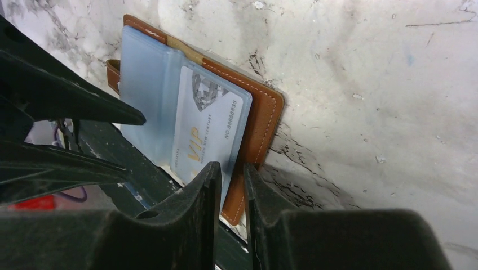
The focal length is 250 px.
Would the gripper still be short of the silvery credit card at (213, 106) after advancing 1 centimeter in the direction it points? Write 1 for yes and 0 for no. 1
Please find the distance between the card holder at (268, 98) and the gripper's fingertips. Round it. The Euclidean distance from the gripper fingertips to the card holder at (268, 98) is 5 centimeters.
Work out how far left or right the silvery credit card is from the claw. Round it. The side-to-side move that centers the gripper on the silvery credit card is 1 centimeter left.
